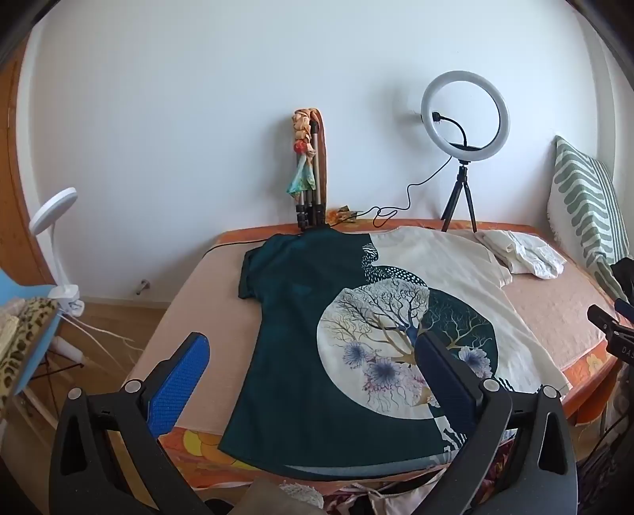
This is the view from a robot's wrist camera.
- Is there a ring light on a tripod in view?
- Yes, there is.
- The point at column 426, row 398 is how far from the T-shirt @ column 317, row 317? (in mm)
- Approx. 203 mm
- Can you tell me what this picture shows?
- A dark green and white T-shirt with a tree design is spread out on a covered table in front of a robot's grippers, with a ring light and other things near the white wall behind it.
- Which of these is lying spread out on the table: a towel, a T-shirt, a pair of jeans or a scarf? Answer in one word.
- T-shirt
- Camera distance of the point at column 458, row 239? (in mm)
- Approx. 556 mm
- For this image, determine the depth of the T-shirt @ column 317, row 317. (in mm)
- Approx. 373 mm
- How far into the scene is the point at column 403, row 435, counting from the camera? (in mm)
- Approx. 201 mm
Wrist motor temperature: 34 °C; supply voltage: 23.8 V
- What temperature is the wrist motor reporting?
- 34 °C
